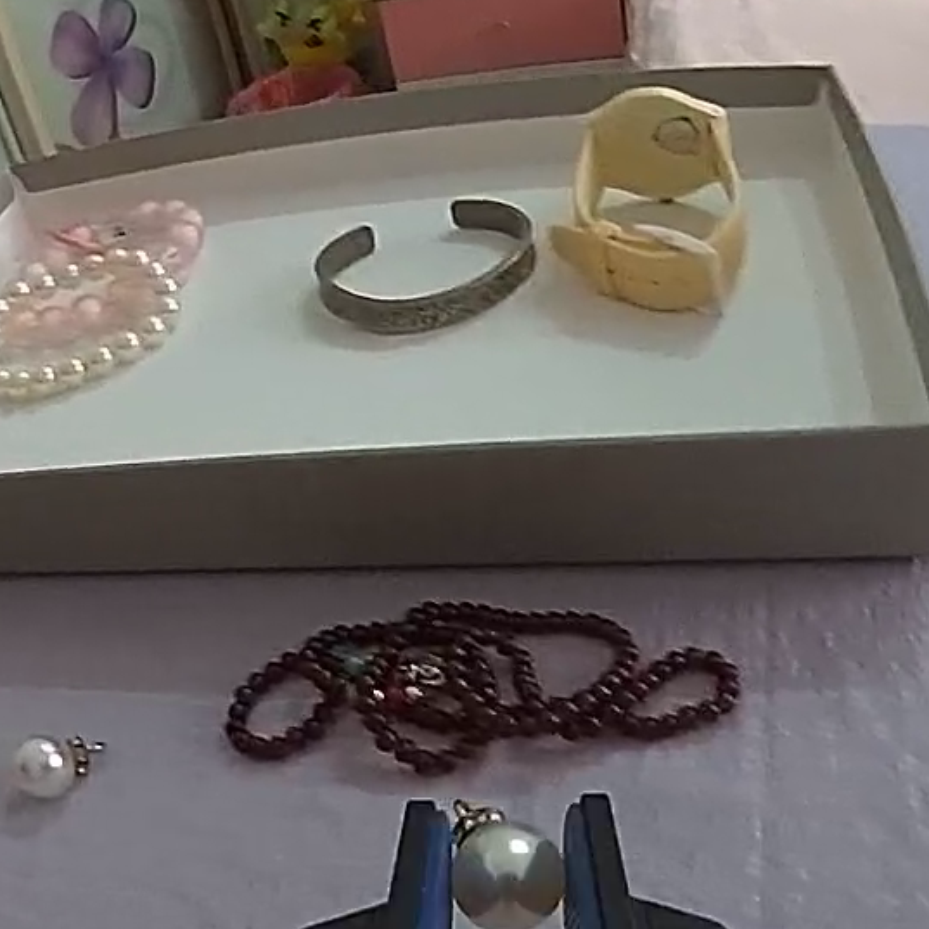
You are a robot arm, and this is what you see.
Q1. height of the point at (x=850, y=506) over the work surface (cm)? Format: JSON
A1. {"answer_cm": 1.8}

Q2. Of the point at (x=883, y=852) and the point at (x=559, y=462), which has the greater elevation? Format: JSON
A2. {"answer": "point at (x=559, y=462)"}

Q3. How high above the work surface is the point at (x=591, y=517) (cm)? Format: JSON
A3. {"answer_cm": 1.7}

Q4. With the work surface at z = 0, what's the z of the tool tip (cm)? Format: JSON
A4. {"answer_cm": 4.4}

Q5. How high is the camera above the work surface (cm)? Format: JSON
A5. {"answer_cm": 16.0}

